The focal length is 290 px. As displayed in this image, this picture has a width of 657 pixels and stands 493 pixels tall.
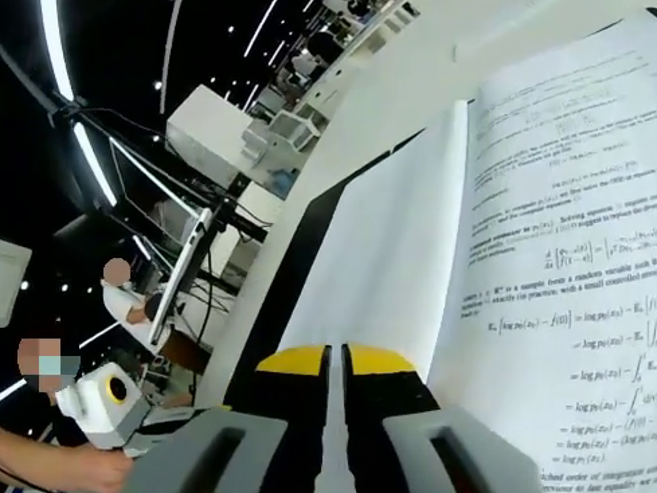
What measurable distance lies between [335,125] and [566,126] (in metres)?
0.591

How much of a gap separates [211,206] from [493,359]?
1.712 ft

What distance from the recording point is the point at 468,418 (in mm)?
57

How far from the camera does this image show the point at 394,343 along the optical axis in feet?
0.445

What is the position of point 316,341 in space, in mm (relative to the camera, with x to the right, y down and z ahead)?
(-9, 72, 206)

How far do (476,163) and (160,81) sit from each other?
170.62 inches

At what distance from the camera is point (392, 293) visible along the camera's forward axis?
158mm

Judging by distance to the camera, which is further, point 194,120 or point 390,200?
point 194,120

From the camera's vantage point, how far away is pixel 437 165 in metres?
0.181

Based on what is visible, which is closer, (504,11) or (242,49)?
(504,11)

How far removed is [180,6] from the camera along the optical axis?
6.367 feet

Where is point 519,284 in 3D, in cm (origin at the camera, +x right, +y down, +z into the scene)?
(7.2, 1.6, 9.0)

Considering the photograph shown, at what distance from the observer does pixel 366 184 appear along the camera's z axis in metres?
0.286

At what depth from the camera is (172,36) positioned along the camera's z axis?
2.311 m

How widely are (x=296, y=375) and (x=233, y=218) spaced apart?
23.59 inches

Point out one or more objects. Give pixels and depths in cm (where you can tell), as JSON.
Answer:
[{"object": "blank page", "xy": [386, 272], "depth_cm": 17.6}, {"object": "printed page", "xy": [601, 324]}]

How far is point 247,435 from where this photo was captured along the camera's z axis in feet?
0.175

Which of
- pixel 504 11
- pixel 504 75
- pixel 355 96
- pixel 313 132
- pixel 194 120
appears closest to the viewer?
pixel 504 75
